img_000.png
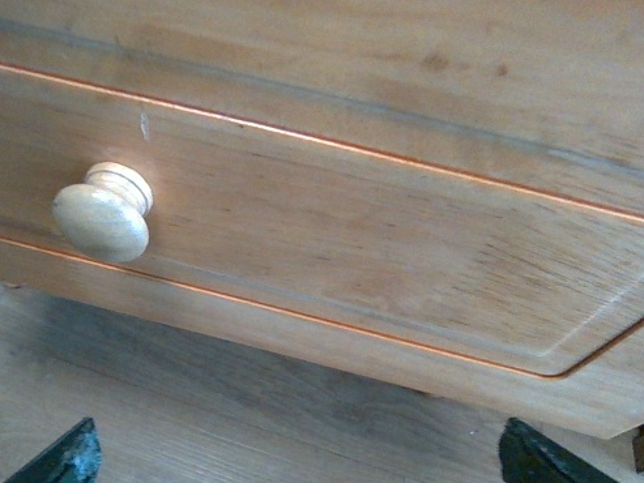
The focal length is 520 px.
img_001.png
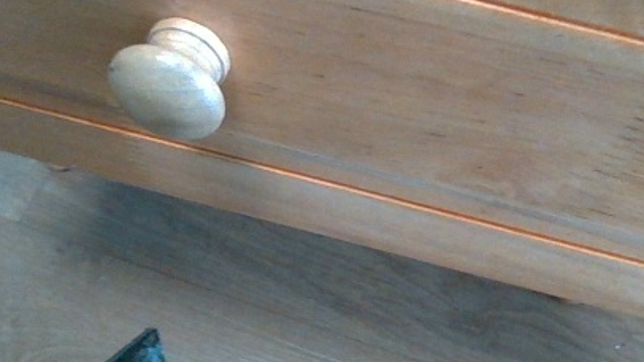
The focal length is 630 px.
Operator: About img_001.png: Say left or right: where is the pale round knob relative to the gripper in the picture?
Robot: left
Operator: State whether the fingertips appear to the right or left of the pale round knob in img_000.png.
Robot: right
